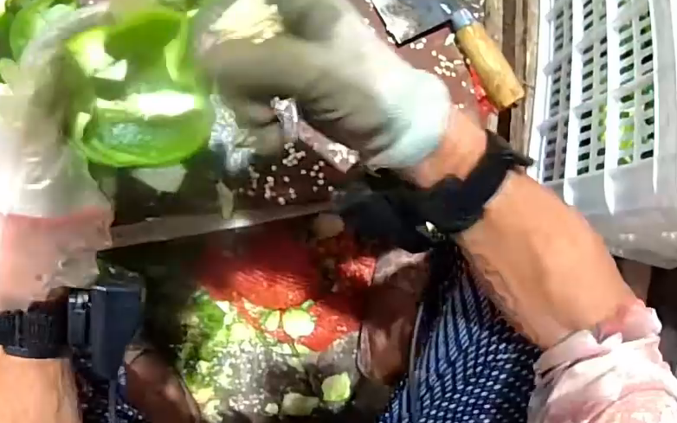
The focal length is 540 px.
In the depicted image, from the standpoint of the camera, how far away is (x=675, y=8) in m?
0.40

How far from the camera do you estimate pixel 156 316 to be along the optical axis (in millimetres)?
654

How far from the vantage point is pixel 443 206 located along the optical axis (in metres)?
0.28

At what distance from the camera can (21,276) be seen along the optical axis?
0.790 ft

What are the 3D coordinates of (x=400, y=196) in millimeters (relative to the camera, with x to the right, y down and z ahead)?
(34, -8, 296)

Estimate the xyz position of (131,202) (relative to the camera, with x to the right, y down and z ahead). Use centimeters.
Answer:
(-16.9, -0.6, 41.6)

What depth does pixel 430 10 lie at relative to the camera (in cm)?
46.8

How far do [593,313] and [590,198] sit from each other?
28.8cm

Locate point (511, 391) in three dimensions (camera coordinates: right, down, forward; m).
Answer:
(0.133, 0.132, 0.366)

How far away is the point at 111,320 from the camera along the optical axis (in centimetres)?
29.0

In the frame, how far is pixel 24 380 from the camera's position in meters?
0.26

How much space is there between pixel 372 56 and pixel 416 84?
0.03 metres

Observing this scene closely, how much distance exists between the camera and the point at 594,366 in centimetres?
26.5

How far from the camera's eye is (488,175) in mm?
272
